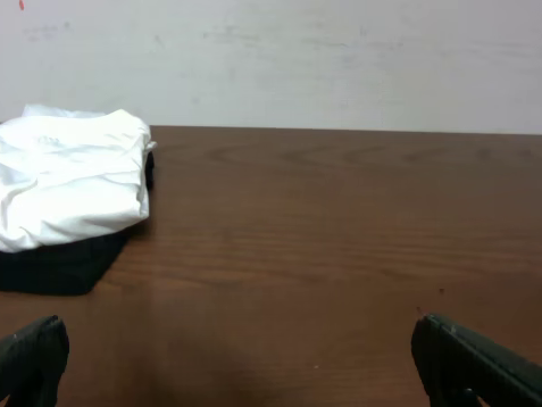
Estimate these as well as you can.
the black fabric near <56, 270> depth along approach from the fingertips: 179 mm.
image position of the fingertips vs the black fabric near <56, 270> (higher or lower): Lower.
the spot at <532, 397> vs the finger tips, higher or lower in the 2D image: Lower.
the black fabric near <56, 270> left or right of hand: Left.
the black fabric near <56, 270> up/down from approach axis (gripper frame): Down: 112 mm.
